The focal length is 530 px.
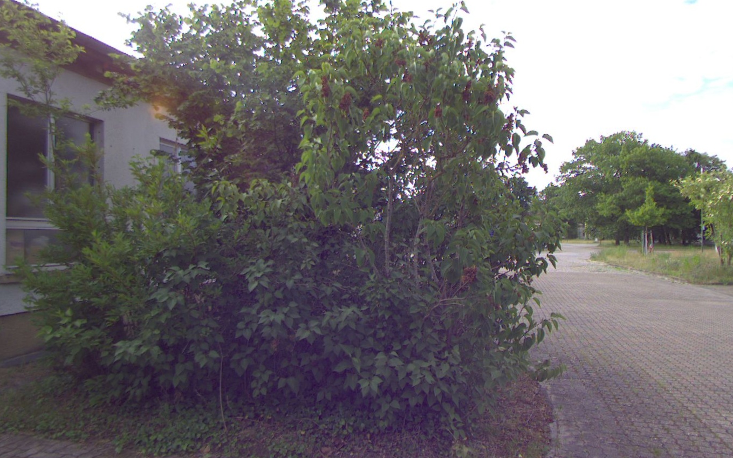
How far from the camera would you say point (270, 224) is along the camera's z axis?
14.3 ft

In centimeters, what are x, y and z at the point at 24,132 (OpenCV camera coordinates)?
(-601, -162, 932)

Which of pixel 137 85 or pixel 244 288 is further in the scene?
pixel 137 85

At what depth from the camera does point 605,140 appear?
262 feet

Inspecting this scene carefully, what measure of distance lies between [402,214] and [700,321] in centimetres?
877

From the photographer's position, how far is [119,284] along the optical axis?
159 inches

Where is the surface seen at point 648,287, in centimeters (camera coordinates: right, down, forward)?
(891, 178, 1680)

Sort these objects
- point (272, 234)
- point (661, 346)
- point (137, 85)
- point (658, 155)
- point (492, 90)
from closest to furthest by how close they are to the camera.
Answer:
point (492, 90), point (272, 234), point (137, 85), point (661, 346), point (658, 155)

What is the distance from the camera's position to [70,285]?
13.6ft

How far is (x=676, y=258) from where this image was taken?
2371 cm

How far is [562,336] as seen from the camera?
27.9 feet

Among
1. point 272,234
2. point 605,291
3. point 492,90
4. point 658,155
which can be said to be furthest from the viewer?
point 658,155

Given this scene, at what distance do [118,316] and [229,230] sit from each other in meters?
1.18

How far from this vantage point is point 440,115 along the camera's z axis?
3095 mm

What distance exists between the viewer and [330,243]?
4712 mm

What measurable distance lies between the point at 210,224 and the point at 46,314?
5.57 feet

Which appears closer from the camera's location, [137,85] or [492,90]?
[492,90]

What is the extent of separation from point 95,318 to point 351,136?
2813 mm

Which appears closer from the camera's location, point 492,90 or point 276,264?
point 492,90

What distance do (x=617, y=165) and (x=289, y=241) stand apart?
80.9 meters

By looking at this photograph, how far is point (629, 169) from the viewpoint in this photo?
76214 millimetres

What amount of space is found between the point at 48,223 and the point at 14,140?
20.3ft

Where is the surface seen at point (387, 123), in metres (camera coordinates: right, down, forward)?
(0.14, -0.68, 3.56)
